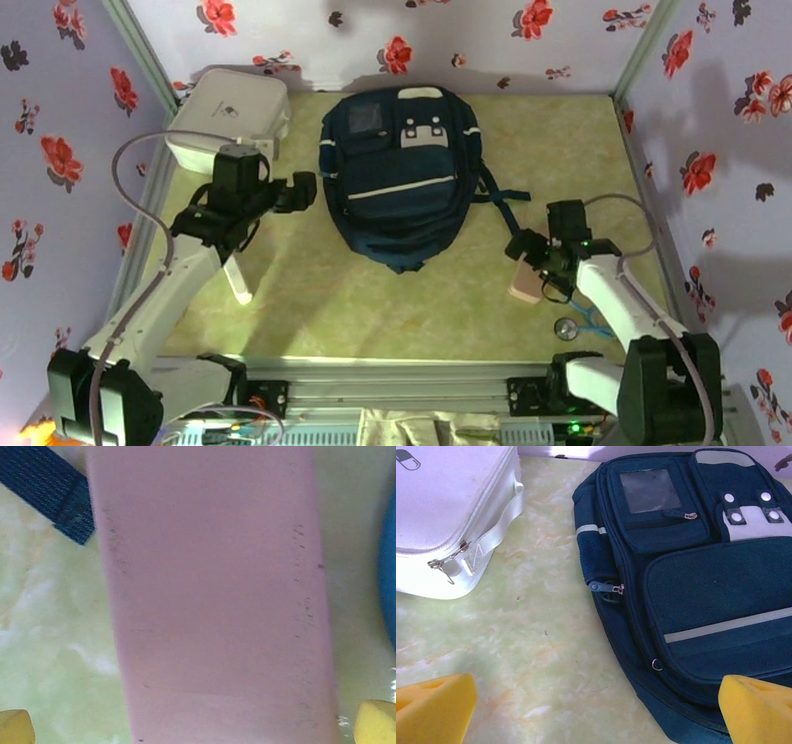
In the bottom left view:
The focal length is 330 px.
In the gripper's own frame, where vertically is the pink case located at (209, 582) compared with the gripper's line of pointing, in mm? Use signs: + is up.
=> +33
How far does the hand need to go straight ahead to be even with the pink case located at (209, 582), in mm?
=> 22
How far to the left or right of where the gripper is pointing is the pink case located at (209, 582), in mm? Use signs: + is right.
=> +5
